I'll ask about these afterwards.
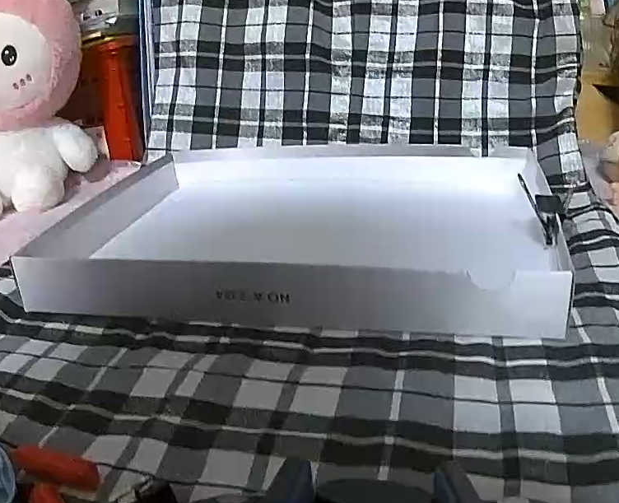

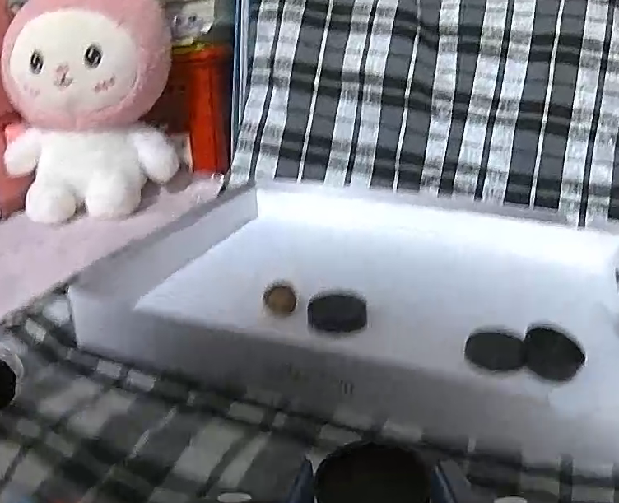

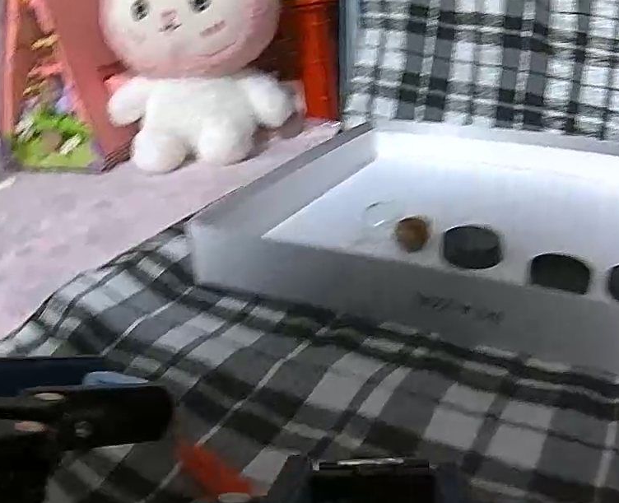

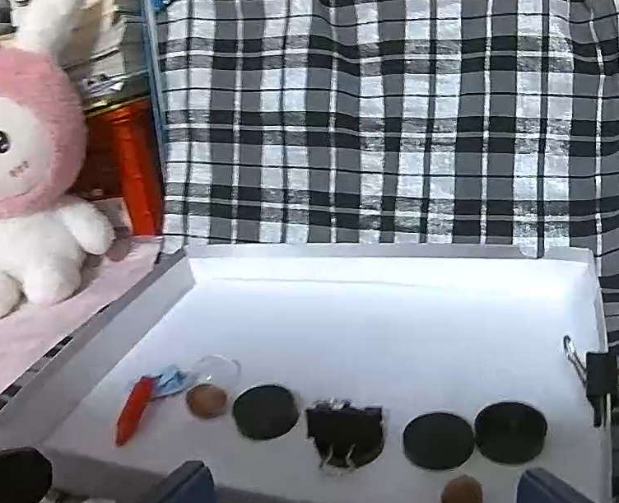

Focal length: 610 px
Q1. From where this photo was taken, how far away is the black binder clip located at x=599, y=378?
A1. Depth: 25.0 centimeters.

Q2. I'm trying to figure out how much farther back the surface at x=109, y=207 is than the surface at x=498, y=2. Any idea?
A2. Just about 18.5 centimeters.

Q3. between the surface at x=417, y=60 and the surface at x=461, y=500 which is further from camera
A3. It would be the surface at x=417, y=60.

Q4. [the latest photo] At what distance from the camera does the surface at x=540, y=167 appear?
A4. Its depth is about 42.0 centimeters.

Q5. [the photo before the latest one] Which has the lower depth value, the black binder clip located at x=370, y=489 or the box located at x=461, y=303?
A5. Should be the black binder clip.

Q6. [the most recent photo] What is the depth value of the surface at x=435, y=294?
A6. Maybe 40.4 centimeters.

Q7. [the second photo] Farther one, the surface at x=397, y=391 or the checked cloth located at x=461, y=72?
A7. My answer is the checked cloth located at x=461, y=72.

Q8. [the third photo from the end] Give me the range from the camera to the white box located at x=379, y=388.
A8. Somewhere near 26.0 centimeters.

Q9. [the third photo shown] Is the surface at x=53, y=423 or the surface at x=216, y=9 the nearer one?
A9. I'd say the surface at x=53, y=423.

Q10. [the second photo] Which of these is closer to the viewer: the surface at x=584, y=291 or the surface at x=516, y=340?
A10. The surface at x=516, y=340 is closest.

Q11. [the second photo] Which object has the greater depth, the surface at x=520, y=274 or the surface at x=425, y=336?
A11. The surface at x=520, y=274.

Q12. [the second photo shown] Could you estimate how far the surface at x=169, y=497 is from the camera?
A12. The camera is 23.0 centimeters from the surface at x=169, y=497.

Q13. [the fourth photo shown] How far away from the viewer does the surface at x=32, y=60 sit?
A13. Estimated at 46.9 centimeters.

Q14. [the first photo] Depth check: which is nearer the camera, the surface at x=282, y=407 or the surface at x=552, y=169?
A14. The surface at x=282, y=407, I think.

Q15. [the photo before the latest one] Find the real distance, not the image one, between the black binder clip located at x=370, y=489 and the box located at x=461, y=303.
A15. Close to 14.2 centimeters.

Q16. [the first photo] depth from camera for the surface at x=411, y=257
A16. Its depth is about 35.8 centimeters.

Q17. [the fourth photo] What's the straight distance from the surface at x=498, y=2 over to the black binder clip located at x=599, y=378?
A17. Around 29.8 centimeters, point to point.

